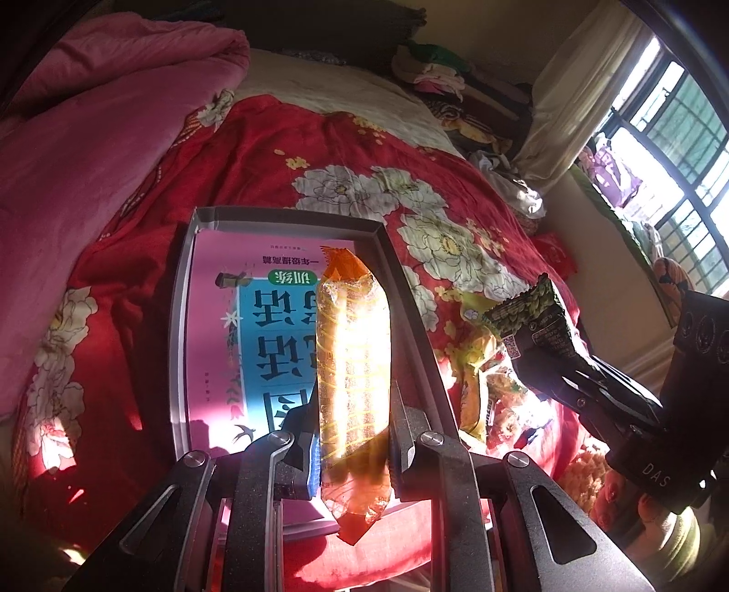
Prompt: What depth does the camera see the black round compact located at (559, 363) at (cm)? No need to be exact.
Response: I don't see the black round compact anywhere in the frame.

Prompt: At which pixel can you see an orange snack packet, and how far away, in cm?
Response: (353, 374), 9 centimeters

Prompt: Along the viewing direction, how far away is pixel (175, 308) (cm)? No need to be exact.
Response: 19 centimeters

Prompt: Of pixel (209, 260) and the grey box located at (179, 319), is the latter farther from the camera?
Response: no

